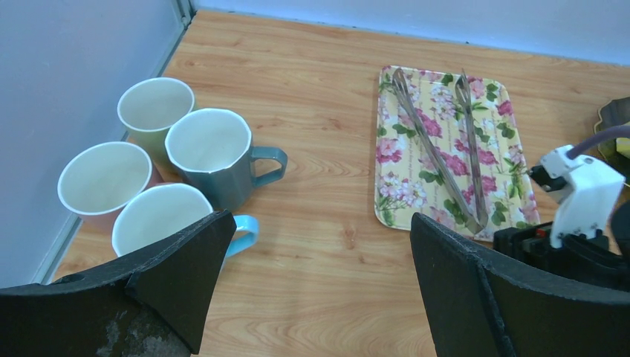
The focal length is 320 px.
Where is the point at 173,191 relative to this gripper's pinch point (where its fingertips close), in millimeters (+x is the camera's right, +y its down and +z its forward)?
(-133, -9, 143)

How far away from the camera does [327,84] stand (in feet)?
1.736

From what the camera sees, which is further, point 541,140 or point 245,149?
point 541,140

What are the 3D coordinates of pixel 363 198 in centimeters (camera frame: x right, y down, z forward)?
(5.6, 2.3, 42.3)

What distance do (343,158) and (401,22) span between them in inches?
13.49

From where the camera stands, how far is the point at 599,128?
1.543 feet

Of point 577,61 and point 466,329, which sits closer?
point 466,329

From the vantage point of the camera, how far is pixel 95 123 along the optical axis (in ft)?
1.483

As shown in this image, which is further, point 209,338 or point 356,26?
point 356,26

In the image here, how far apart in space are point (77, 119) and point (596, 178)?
1.862 feet

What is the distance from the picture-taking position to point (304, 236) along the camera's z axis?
391 millimetres

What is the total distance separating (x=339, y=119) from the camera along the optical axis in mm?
491

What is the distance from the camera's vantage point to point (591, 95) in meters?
0.559

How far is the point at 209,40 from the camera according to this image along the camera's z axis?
566 millimetres

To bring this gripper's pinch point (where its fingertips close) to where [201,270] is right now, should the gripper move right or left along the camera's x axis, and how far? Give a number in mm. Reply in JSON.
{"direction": "left", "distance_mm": 42}

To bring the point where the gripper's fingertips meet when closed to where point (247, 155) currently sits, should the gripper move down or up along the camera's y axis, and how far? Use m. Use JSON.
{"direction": "up", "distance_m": 0.043}

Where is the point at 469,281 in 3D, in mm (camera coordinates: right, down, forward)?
(43, 29, 92)

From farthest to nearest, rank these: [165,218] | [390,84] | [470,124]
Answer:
1. [390,84]
2. [470,124]
3. [165,218]

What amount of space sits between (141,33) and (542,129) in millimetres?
668

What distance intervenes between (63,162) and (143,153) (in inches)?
7.03

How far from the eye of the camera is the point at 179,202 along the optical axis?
30.1cm

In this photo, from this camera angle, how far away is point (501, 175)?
0.452 metres

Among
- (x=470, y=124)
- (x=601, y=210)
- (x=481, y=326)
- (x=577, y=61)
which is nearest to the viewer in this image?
(x=481, y=326)

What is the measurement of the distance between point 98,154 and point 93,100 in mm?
179

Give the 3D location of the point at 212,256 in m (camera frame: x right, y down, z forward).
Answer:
(-0.043, 0.030, 0.129)

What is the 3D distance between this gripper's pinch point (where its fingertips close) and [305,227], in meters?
0.251

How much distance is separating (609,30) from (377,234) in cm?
59.6
